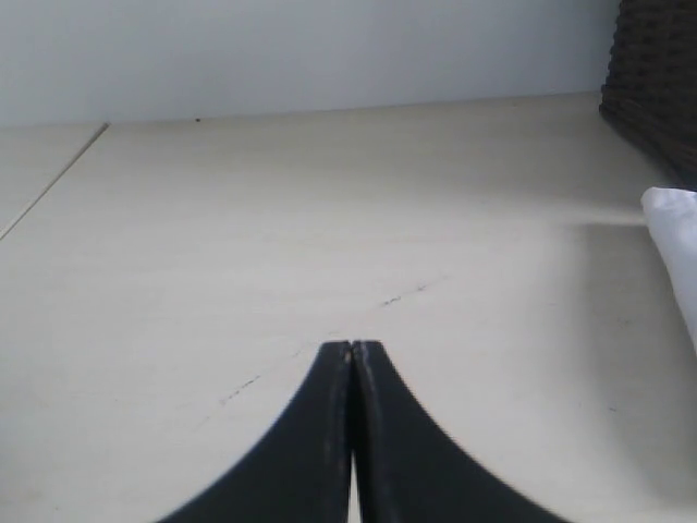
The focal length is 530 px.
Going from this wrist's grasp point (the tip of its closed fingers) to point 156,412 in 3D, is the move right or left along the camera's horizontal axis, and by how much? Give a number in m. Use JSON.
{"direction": "left", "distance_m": 0.116}

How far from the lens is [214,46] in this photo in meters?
0.646

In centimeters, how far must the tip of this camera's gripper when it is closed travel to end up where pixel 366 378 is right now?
2.4

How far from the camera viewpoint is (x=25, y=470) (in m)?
0.300

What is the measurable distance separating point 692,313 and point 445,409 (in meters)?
0.156

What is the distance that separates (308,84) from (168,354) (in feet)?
1.353

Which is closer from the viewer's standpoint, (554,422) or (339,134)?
(554,422)

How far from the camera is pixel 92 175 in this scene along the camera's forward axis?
59.0cm

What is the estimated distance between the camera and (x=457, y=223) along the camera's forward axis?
453mm

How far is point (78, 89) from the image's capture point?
0.687 m

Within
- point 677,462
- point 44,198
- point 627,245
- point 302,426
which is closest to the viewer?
point 302,426

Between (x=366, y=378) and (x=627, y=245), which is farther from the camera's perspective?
(x=627, y=245)

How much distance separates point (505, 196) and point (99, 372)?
1.155ft

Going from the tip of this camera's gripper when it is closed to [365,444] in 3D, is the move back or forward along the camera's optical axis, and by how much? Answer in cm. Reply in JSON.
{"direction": "back", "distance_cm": 3.6}

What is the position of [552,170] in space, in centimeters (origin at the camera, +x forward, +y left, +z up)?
(50.9, -19.5, 6.3)

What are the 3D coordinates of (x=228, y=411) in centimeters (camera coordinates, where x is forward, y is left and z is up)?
(31.9, 7.0, -10.3)

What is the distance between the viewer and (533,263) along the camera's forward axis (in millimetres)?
404

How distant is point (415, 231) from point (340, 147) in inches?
7.18

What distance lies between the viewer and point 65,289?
1.410ft

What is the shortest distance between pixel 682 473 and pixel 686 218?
16.5 cm

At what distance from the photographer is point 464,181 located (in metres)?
0.510

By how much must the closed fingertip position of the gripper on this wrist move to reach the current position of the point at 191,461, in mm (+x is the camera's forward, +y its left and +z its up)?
(176, 87, -91)

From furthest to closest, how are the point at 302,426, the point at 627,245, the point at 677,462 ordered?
1. the point at 627,245
2. the point at 677,462
3. the point at 302,426

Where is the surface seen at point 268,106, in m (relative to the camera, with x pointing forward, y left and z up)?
(0.686, 0.100, 0.167)

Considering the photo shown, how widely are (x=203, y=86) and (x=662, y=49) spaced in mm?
499

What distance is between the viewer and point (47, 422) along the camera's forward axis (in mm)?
326
